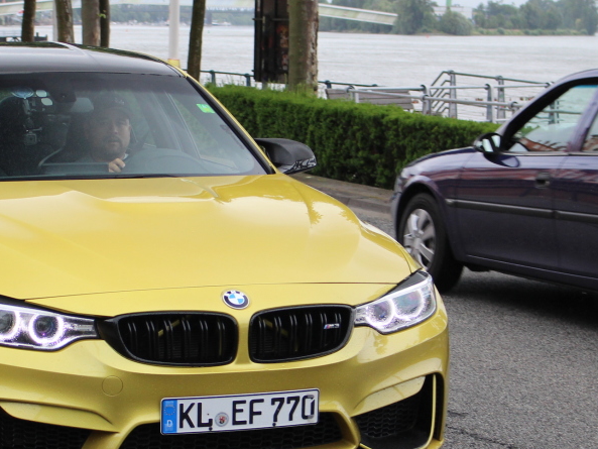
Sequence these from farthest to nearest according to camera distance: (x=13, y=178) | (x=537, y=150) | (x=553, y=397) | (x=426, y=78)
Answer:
(x=426, y=78), (x=537, y=150), (x=553, y=397), (x=13, y=178)

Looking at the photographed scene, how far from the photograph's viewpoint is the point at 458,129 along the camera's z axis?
1592cm

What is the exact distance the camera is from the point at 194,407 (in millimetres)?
4582

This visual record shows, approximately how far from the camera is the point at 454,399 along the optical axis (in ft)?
22.2

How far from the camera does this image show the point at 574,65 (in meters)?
62.5

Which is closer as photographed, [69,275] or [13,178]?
[69,275]

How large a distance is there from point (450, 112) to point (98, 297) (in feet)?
90.2

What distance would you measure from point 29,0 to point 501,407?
46600 millimetres

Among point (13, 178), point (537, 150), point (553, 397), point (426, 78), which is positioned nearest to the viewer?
point (13, 178)

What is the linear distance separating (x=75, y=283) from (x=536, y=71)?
194 feet

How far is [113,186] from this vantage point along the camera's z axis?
567 centimetres

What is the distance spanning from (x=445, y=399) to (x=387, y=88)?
29.7 metres

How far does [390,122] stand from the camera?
1691 cm

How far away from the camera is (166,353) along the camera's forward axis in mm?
4582

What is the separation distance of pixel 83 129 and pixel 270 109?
13768mm

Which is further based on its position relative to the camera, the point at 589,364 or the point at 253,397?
the point at 589,364

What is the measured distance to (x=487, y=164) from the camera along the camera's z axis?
9.66m

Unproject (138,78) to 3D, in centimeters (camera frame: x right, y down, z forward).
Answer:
(-67, -61, 632)

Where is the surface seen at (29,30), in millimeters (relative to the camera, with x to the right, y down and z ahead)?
(-9051, -6518, 50817)

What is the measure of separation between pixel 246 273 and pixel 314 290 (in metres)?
0.22

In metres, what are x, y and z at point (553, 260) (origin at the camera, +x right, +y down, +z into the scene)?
(1.49, 0.22, 9.05)

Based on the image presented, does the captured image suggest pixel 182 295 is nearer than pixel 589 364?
Yes

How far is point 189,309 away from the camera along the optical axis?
4.57 metres
